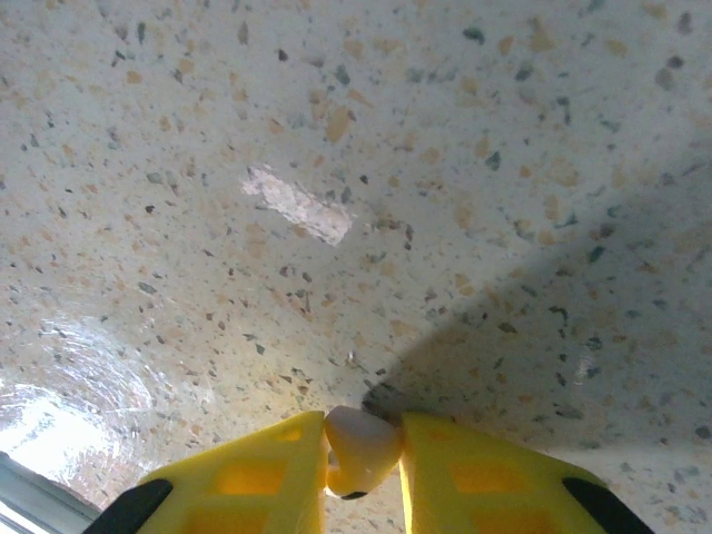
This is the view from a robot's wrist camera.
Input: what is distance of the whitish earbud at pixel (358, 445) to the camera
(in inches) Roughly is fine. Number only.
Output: 3
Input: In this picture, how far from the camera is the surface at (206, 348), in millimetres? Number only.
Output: 101
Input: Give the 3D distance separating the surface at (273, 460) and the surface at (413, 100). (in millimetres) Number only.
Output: 60
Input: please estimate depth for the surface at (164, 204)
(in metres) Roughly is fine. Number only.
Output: 0.09
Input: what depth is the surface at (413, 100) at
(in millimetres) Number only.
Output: 64
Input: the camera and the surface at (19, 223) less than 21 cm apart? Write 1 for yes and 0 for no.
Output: 1
